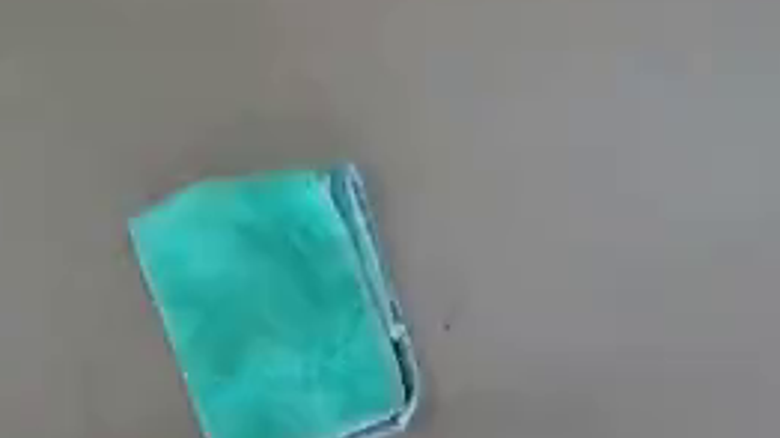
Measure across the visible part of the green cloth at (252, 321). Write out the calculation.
Physical size ≈ 11.3 cm
Edge pixels: (174, 346), (385, 281)
Apparent size = sqrt((385 - 174)^2 + (346 - 281)^2) = 221 px
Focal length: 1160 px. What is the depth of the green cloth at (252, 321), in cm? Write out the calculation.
Distance from the camera = focal length * physical size / apparent size = 1160 * 11.3 / 221 = 59.3 cm
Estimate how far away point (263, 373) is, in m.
0.590
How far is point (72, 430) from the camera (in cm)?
61.4
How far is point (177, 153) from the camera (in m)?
0.594
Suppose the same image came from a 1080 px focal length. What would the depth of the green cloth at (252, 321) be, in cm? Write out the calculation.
Distance from the camera = focal length * physical size / apparent size = 1080 * 11.3 / 221 = 55.2 cm
